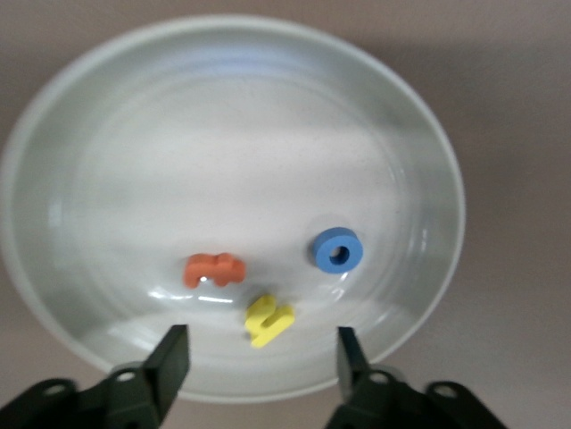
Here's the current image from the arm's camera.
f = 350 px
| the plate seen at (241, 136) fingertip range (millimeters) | 96 |
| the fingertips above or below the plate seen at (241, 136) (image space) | below |
